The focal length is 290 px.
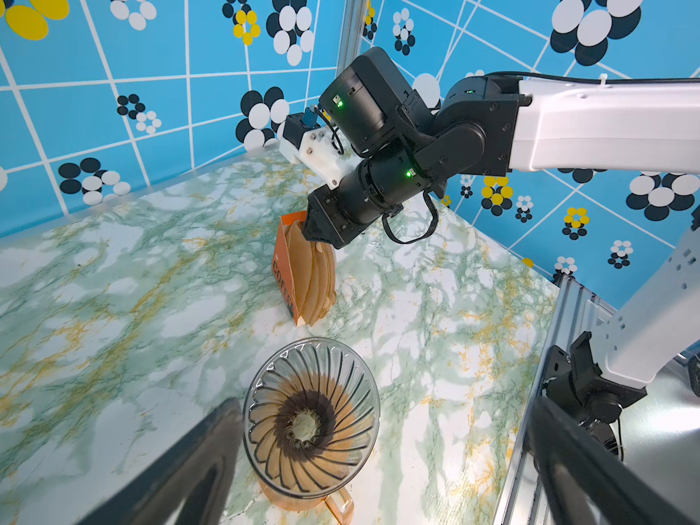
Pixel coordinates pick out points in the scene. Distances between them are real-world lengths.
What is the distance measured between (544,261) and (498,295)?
7.92 inches

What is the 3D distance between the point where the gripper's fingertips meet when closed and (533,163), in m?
0.211

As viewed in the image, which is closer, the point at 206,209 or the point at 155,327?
the point at 155,327

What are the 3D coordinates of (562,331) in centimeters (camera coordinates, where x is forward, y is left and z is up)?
(55.1, -42.8, -13.0)

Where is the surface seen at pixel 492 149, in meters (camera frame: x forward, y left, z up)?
(0.214, -0.112, 0.083)

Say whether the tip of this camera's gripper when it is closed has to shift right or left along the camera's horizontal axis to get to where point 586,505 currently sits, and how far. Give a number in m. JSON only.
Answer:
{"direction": "right", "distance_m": 0.047}

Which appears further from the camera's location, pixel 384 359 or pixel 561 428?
pixel 384 359

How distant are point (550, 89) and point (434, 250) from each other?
0.435m

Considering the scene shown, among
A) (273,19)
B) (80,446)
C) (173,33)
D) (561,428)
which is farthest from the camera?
(273,19)

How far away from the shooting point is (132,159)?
55.1cm

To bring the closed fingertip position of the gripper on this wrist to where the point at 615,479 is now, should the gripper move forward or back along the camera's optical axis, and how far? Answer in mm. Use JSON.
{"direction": "back", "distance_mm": 37}

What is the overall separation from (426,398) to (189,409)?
0.308 metres

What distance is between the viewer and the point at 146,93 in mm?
505

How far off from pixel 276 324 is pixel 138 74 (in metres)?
0.423

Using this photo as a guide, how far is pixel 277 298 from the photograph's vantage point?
48.8 cm

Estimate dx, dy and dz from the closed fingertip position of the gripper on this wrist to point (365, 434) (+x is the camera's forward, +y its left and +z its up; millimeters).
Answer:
(164, -5, -92)

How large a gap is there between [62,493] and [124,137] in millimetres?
453

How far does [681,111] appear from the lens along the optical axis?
160 millimetres

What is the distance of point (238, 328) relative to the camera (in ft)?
1.478

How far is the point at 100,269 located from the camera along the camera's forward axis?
467mm

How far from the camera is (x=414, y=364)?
0.462 meters

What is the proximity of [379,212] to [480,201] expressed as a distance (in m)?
0.503

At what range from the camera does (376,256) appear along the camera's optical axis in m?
0.577

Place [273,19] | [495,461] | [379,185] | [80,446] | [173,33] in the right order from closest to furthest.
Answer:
1. [379,185]
2. [80,446]
3. [495,461]
4. [173,33]
5. [273,19]

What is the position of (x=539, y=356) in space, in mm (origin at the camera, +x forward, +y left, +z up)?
(509, -347, -160)

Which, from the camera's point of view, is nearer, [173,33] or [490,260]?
[173,33]

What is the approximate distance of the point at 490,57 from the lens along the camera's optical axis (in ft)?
1.786
